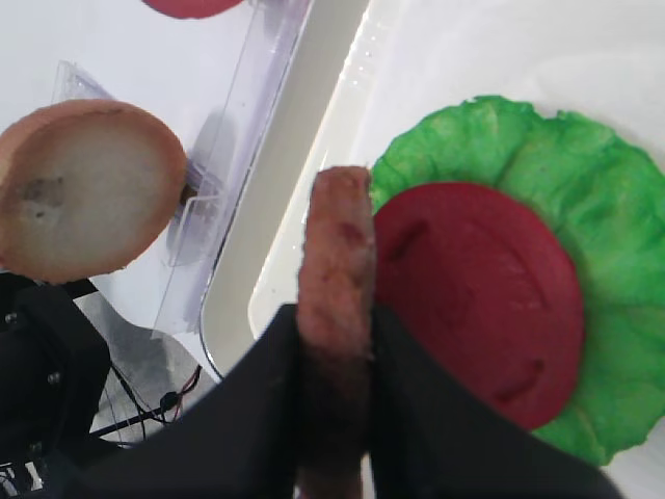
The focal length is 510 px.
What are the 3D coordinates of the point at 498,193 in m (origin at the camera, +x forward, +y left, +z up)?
(0.155, -0.050, 0.012)

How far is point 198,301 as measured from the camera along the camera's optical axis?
276mm

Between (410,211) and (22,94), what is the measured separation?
375 millimetres

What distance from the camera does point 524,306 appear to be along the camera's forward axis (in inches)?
6.01

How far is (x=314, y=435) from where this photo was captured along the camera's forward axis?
100mm

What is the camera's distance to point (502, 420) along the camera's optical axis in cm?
7.2

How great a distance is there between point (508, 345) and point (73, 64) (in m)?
0.34

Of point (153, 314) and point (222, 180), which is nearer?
point (222, 180)

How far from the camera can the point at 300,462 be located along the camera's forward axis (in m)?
0.10

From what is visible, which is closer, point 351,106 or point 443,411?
point 443,411

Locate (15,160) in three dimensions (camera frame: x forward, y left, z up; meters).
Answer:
(0.205, 0.128, 0.029)

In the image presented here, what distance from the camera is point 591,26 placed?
0.525 feet

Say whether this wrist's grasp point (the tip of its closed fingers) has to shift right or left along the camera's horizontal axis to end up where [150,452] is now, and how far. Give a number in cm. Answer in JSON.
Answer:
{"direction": "left", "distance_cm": 2.2}

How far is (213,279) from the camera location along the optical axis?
24.9 centimetres

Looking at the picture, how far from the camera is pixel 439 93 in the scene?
19.4 centimetres

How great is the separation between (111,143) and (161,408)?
1908 millimetres

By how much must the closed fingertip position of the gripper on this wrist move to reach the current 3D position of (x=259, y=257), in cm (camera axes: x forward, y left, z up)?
(13.3, 3.8, 1.3)

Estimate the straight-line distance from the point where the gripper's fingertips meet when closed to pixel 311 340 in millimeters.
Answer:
24

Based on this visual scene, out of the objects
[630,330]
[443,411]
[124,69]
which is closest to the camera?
[443,411]

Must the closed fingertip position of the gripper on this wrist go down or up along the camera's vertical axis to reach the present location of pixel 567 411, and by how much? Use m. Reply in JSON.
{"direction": "down", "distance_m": 0.028}

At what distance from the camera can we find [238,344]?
10.57 inches

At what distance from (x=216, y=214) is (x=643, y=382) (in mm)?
204

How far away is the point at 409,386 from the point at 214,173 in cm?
21.8

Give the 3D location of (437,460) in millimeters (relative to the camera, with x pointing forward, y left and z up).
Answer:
(59, -12, -26)

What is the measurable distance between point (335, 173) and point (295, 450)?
61mm

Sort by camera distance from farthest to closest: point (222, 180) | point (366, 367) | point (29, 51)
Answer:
point (29, 51), point (222, 180), point (366, 367)

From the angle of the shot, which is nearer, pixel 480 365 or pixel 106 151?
pixel 480 365
